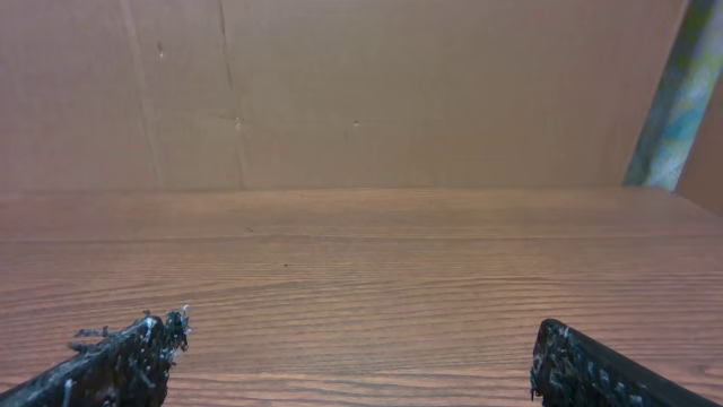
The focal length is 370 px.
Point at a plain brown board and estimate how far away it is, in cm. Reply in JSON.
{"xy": [402, 92], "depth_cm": 57.8}
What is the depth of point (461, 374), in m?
0.299
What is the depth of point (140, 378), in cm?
8.0
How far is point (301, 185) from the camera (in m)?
0.643
